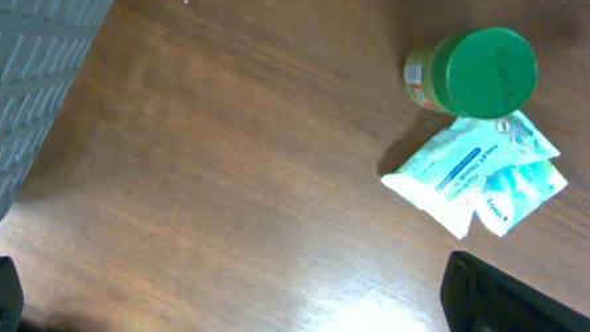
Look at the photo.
Q1. How far must the end effector move forward until its tips are level with the barcode at (x=413, y=68) in inches?
A1. 10.8 inches

Q2. Relative to my fingertips, how far to the side is the barcode at (x=413, y=68) in inches?
A2. right by 5.9 inches

